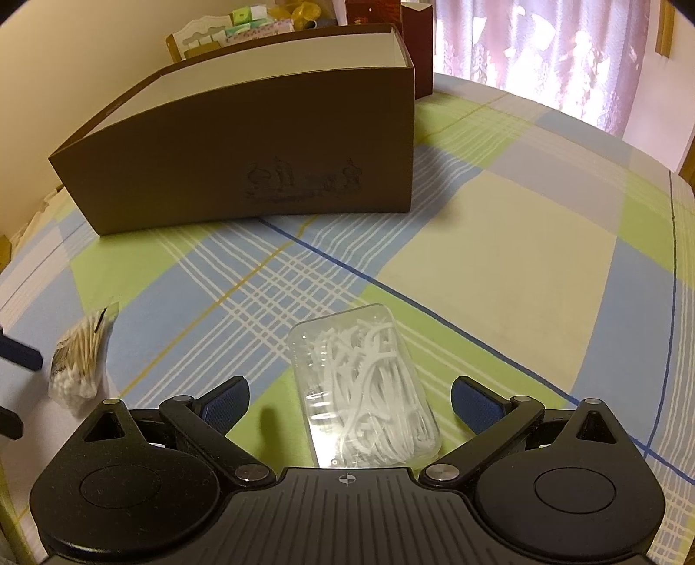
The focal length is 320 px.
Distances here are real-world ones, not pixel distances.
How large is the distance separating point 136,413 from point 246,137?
7.34 inches

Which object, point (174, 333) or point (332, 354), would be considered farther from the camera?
point (174, 333)

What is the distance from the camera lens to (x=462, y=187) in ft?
0.843

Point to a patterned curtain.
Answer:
[564, 57]

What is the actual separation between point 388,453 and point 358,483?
7.8 cm

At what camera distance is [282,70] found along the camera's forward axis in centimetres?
34.3

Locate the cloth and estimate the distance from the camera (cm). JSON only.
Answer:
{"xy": [499, 260], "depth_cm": 20.9}

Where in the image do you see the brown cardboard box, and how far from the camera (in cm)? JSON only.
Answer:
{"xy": [243, 147], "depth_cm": 20.2}

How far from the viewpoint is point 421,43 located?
1.026ft

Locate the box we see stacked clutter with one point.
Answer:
(247,21)

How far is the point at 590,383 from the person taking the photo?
0.495 ft

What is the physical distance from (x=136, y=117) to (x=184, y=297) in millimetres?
145

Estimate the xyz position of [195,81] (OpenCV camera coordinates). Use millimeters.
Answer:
(-217, -312, 346)

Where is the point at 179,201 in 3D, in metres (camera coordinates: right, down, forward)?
(-0.146, -0.086, 0.245)

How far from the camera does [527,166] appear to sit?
10.71 inches

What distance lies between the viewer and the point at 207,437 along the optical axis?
6.9cm

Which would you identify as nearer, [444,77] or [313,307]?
[313,307]

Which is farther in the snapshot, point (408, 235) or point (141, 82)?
point (141, 82)

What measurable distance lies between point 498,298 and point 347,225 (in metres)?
0.121

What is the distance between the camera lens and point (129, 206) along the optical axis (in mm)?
248

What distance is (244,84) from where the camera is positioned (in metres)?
0.162
